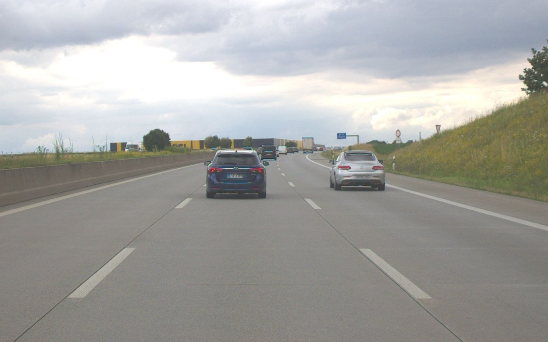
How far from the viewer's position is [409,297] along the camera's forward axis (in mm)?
12480

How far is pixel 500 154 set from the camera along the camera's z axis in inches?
2672

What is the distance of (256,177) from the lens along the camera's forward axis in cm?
3332

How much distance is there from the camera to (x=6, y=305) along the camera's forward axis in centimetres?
1161

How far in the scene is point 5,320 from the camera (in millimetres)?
10559

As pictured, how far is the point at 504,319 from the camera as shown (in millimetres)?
10898

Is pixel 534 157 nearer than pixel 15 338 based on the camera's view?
No

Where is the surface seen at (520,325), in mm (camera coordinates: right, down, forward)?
(2122, 1326, 10495)

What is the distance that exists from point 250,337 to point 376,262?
6.58 meters

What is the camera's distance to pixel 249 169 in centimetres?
3349

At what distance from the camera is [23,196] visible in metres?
31.8

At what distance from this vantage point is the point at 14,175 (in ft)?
102

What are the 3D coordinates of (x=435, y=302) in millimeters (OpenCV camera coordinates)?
(1608, 1303, 12136)

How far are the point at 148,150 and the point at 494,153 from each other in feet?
69.1

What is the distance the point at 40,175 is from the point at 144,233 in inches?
568

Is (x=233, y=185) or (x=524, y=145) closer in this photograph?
(x=233, y=185)

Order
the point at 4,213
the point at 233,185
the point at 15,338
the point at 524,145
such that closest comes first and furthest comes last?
1. the point at 15,338
2. the point at 4,213
3. the point at 233,185
4. the point at 524,145

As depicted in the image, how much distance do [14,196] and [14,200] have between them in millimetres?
99

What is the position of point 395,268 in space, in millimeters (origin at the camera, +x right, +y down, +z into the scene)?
(1536, 1224, 15361)

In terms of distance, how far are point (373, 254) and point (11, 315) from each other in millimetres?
7370

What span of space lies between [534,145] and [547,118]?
554 inches

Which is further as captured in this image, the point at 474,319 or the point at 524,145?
the point at 524,145

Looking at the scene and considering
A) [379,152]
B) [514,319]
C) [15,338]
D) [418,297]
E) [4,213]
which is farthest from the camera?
[379,152]
